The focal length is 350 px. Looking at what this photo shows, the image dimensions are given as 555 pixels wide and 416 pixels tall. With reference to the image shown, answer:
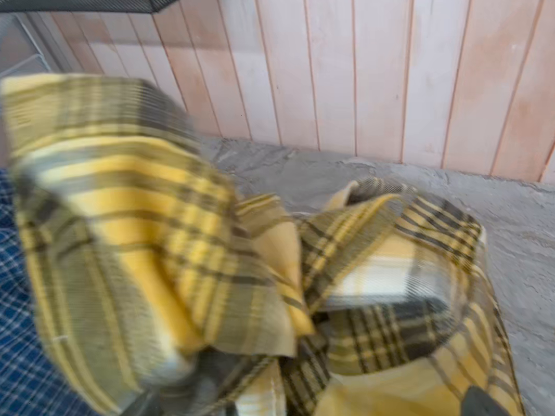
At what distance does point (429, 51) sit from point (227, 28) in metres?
0.310

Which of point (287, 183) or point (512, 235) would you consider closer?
point (512, 235)

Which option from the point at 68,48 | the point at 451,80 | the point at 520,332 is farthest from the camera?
the point at 68,48

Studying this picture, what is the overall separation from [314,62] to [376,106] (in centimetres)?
11.3

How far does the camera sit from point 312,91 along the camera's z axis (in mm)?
558

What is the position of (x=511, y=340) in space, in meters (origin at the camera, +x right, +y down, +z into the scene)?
(0.241, 0.128, 0.334)

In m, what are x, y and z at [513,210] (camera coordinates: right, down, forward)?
(0.314, 0.003, 0.432)

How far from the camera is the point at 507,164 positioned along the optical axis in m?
0.481

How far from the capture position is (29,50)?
71.6cm

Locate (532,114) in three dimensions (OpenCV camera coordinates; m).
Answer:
(0.336, -0.115, 0.425)

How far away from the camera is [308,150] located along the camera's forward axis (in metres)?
0.601

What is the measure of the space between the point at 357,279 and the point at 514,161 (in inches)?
17.39

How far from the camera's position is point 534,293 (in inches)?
14.11

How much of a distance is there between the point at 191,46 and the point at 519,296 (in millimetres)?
596

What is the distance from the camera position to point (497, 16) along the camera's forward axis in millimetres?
380

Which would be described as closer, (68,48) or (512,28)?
(512,28)

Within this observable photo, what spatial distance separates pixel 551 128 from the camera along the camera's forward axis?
0.425 metres

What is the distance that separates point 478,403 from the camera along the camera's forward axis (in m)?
0.079

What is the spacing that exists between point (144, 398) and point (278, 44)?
0.527 meters

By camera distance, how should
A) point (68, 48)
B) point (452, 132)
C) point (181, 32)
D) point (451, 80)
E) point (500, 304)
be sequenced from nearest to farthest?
point (500, 304) < point (451, 80) < point (452, 132) < point (181, 32) < point (68, 48)

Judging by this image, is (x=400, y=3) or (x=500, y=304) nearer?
(x=500, y=304)

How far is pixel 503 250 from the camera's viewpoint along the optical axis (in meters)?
0.399

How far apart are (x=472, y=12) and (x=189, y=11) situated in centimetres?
41.5
